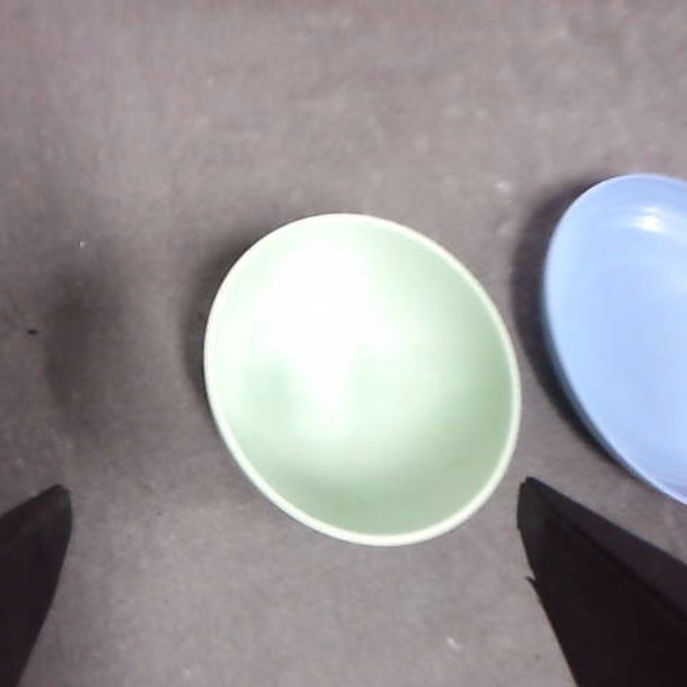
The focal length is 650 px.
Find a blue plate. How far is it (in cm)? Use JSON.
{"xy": [644, 271], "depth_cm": 39.3}
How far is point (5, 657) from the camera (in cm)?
10.1
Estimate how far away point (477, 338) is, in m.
0.297
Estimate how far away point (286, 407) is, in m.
0.295
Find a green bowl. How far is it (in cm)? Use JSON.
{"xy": [361, 368], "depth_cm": 31.4}
